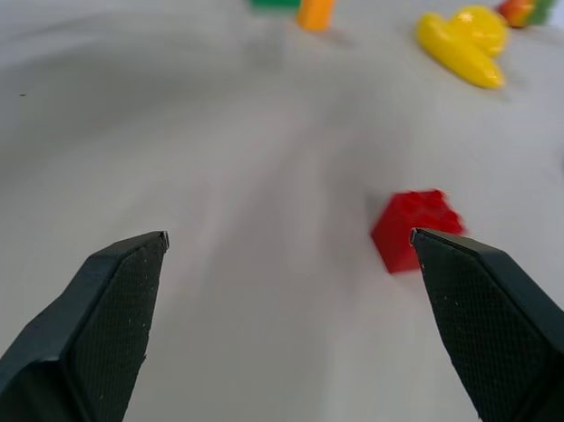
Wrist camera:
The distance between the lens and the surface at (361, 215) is 233 millimetres.
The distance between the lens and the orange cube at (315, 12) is 393 millimetres.
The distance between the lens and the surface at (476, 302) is 73 millimetres.
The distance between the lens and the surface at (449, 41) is 412 millimetres.
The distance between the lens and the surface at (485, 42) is 410 millimetres.
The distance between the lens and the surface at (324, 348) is 164 millimetres.
